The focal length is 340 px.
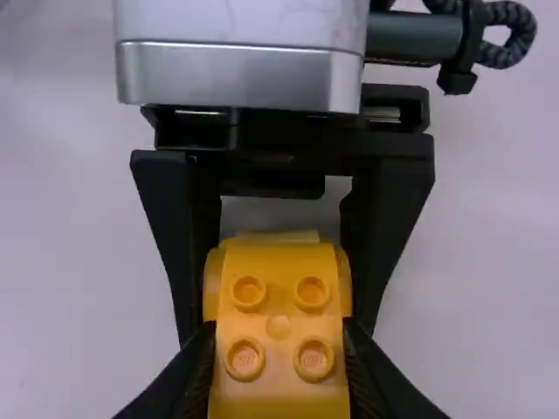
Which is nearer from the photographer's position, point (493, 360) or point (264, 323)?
point (264, 323)

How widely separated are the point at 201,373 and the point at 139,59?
0.215 feet

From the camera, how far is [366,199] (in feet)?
0.397

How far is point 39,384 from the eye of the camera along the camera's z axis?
137 millimetres

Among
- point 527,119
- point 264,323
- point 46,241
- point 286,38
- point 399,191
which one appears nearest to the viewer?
point 286,38

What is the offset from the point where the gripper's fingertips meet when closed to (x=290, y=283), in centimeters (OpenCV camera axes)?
(0.2, -1.5, 0.1)

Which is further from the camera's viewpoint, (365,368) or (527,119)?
(527,119)

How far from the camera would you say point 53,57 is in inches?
11.10

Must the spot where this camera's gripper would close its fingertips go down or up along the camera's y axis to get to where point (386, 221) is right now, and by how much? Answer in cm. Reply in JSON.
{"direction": "up", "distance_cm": 3.2}

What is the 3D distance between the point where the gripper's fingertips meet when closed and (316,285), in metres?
0.017

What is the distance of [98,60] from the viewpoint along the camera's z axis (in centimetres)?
27.8

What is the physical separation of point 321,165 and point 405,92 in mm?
39

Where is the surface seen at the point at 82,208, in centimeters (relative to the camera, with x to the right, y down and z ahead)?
(-11.0, -0.3, 18.9)

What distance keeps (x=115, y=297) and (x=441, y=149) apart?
0.663ft

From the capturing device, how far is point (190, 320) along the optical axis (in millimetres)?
123

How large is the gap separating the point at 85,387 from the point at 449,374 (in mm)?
147

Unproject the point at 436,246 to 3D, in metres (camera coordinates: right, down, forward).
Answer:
(0.079, 0.017, 0.173)

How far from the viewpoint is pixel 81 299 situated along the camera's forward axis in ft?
0.518

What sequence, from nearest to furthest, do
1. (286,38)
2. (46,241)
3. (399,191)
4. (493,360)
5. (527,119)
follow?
1. (286,38)
2. (399,191)
3. (493,360)
4. (46,241)
5. (527,119)

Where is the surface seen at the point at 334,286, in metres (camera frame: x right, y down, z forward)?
(0.015, 0.020, 0.096)

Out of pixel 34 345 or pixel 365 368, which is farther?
pixel 34 345

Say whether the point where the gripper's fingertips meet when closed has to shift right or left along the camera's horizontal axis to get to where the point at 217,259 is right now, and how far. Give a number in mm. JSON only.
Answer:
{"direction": "left", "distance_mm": 21}

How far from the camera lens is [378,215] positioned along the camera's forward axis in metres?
0.115

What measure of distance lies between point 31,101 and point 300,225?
221 millimetres

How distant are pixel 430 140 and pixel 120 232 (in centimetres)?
15.4

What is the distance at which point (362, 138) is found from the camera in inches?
4.45

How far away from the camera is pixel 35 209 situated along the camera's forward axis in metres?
0.189
